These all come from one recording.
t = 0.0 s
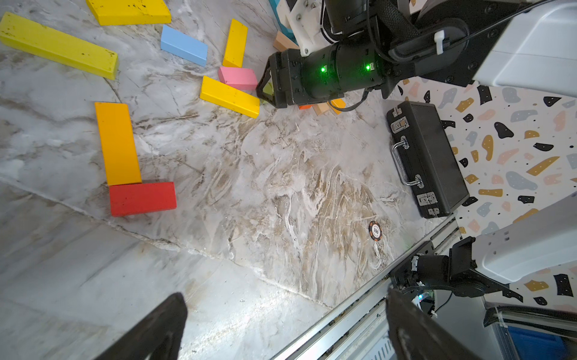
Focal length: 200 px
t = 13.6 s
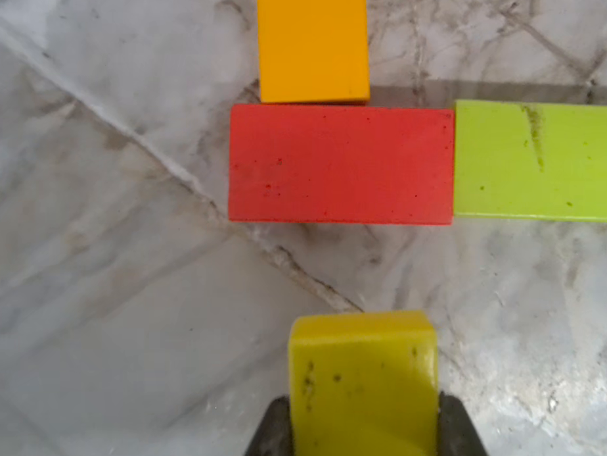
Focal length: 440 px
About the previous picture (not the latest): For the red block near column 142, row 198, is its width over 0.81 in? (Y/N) Y
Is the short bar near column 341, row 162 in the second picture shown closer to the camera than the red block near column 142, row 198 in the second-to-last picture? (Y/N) Y
